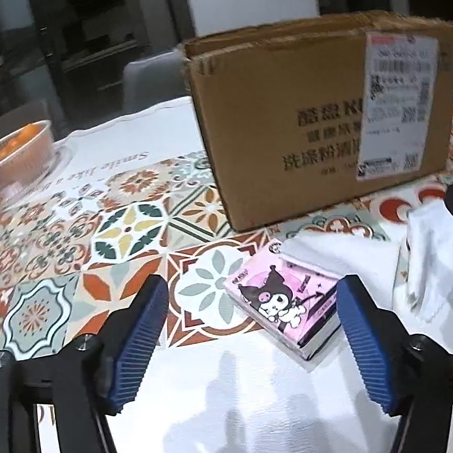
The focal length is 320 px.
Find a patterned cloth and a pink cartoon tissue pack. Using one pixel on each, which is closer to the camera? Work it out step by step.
Patterned cloth: at (24, 280), depth ~ 26.8 cm
Pink cartoon tissue pack: at (288, 298), depth ~ 17.7 cm
Comparison: 17.7 < 26.8
Closer to the camera: pink cartoon tissue pack
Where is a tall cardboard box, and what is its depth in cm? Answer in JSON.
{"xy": [292, 102], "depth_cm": 21.4}
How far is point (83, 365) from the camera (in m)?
0.062
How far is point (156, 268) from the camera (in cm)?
25.6
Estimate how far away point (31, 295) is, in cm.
24.9
